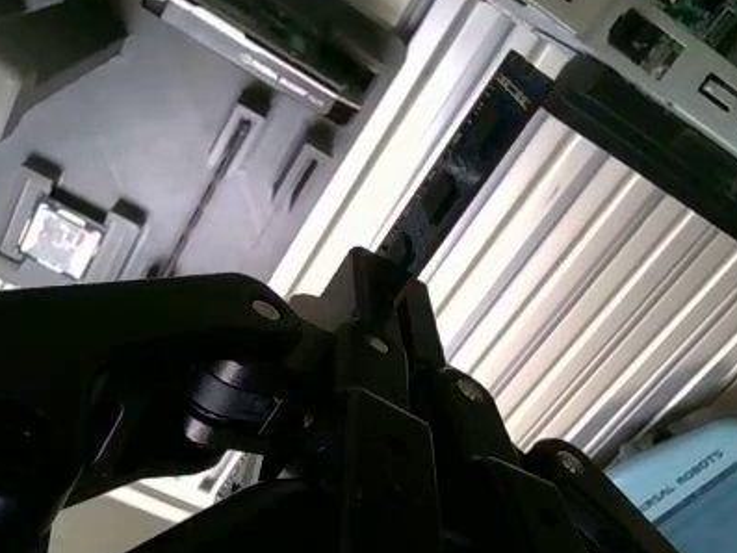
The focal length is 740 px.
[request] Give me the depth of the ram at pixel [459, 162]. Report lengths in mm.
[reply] approximately 149 mm
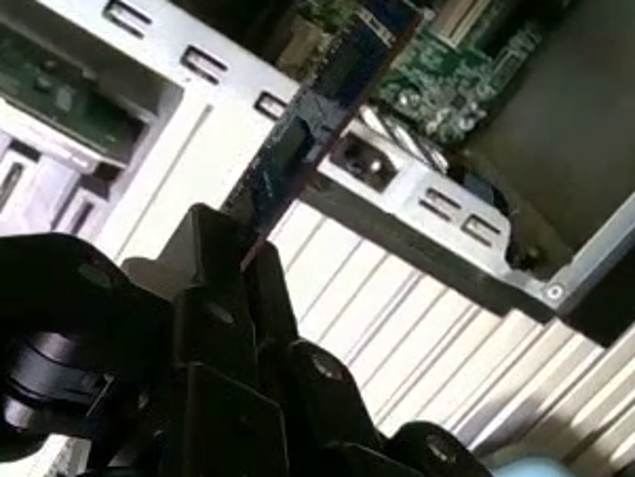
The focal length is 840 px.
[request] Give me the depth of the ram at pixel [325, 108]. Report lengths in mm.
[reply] approximately 151 mm
